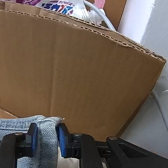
Q1. I'm trying to tell which is farther from the camera, the spot at pixel (29, 76) or the spot at pixel (33, 142).
A1. spot at pixel (29, 76)

Q2. Does the camera see the spot at pixel (99, 15) from a shorter distance than the spot at pixel (64, 47)?
A2. no

Q3. How far from the camera would you say the spot at pixel (66, 84) is, in mm? Digits only.
A3. 194

Q4. I want to know how far the spot at pixel (153, 110) is from the camera. Answer in mm. Digits only.
A4. 219

Q5. What is the distance between the camera and the spot at pixel (86, 94), in mm? Digits only.
A5. 194

